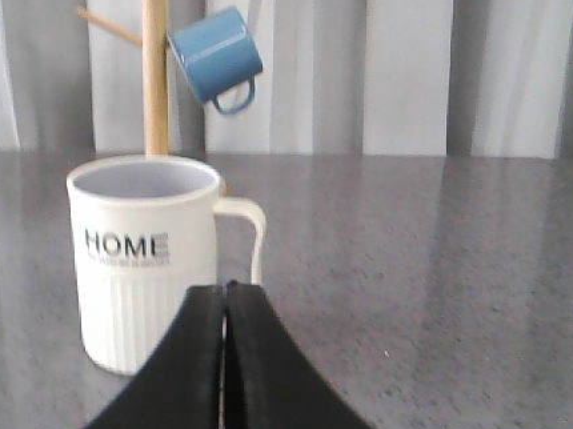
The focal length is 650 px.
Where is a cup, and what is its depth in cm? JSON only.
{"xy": [216, 52], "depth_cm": 56.7}
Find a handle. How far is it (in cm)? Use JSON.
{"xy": [243, 208], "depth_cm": 34.7}
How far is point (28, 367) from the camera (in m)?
0.35
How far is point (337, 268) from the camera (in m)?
0.47
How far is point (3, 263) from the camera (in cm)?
47.4
